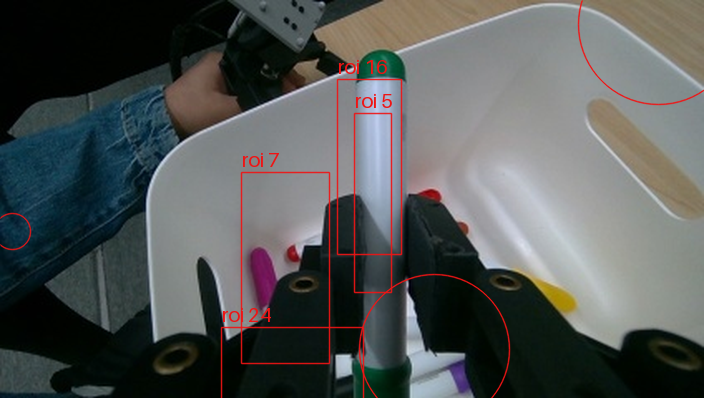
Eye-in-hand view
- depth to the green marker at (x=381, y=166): 10 centimetres
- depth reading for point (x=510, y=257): 28 centimetres
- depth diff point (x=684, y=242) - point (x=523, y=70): -4 centimetres
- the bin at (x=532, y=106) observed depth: 25 centimetres
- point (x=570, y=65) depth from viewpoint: 21 centimetres
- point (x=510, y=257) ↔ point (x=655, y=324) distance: 9 centimetres
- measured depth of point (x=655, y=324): 22 centimetres
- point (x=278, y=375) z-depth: 5 centimetres
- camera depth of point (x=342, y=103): 21 centimetres
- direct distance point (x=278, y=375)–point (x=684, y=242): 23 centimetres
